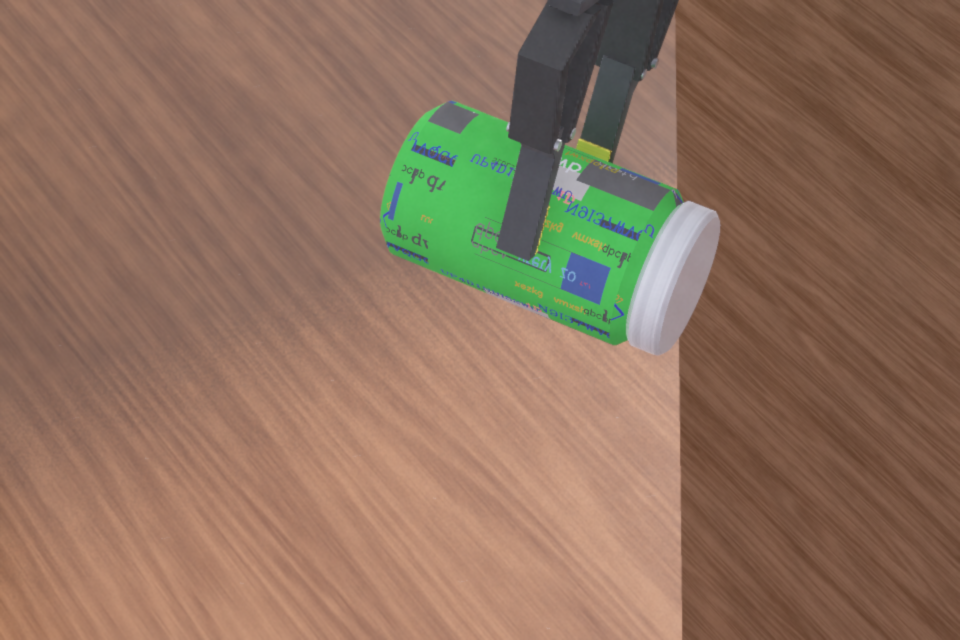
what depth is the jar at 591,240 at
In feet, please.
Measured from the camera, the jar at 591,240 is 3.7 feet away.
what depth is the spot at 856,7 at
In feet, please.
Measured from the camera, the spot at 856,7 is 4.2 feet away.
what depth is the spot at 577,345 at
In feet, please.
Measured from the camera, the spot at 577,345 is 8.3 feet away.
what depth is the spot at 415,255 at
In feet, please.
Measured from the camera, the spot at 415,255 is 3.8 feet away.
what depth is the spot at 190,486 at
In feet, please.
Measured from the camera, the spot at 190,486 is 7.9 feet away.
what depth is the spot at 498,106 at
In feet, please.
Measured from the camera, the spot at 498,106 is 9.2 feet away.
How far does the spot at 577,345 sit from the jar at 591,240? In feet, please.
The distance of the jar at 591,240 from the spot at 577,345 is about 4.6 feet.
